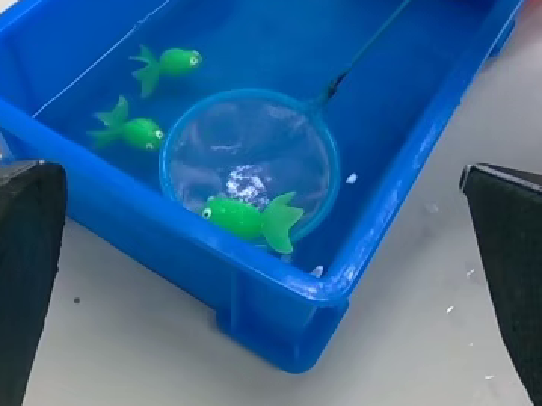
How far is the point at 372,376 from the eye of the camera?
246 mm

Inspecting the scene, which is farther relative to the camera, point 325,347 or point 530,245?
point 325,347

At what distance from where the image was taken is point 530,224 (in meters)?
0.08

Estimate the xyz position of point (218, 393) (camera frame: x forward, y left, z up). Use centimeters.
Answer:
(23.9, 2.2, -7.7)

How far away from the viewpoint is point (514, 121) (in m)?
0.34

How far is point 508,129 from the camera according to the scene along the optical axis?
0.34 m

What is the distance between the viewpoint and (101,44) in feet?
0.99

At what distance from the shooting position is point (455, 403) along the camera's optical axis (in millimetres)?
241

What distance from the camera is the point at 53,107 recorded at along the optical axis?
28.9cm

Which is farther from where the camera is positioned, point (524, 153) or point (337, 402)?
point (524, 153)

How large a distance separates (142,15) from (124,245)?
5.50 inches

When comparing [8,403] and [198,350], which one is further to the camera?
[198,350]

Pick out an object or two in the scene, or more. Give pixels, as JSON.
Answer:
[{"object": "net", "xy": [252, 153]}]

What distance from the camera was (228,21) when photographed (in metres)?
0.35

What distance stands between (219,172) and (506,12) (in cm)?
14.1

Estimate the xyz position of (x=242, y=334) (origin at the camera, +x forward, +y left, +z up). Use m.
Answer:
(0.247, 0.012, -0.055)

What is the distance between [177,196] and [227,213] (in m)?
0.02
